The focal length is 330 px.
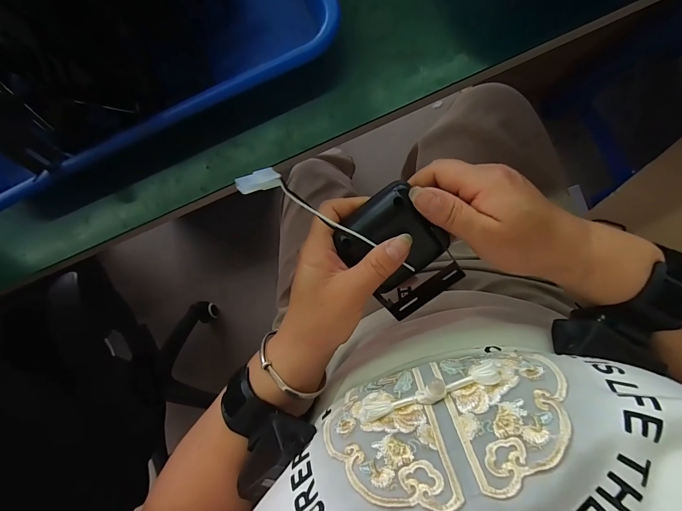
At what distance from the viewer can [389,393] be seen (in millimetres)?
204

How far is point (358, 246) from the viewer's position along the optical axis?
0.232 m

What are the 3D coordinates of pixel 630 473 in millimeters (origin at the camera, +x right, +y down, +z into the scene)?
(118, 89, 134)

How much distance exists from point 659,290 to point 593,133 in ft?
2.769

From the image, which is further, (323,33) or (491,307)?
(491,307)

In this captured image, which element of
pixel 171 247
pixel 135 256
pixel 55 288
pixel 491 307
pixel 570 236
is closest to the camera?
pixel 570 236

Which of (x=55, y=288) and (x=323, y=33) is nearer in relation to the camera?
(x=323, y=33)

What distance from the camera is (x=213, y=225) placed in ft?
3.985

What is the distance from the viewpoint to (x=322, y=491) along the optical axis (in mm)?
161

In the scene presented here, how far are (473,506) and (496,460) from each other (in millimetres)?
22

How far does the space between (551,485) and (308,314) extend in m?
0.147

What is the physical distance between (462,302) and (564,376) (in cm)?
13.9

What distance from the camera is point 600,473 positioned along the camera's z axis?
13.7cm

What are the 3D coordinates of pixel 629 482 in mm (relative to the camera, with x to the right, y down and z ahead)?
(117, 92, 133)

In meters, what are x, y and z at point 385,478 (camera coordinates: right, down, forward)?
(0.021, 0.104, 0.154)

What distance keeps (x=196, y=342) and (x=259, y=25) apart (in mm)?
967

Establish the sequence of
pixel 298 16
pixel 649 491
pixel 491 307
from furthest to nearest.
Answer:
pixel 491 307
pixel 298 16
pixel 649 491

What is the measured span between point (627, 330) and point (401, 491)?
0.184 metres

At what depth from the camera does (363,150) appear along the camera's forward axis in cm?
103.0

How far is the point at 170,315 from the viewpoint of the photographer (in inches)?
43.96

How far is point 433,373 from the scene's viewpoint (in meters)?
0.206

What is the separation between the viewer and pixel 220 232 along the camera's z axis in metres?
1.236

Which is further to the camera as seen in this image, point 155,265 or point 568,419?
point 155,265
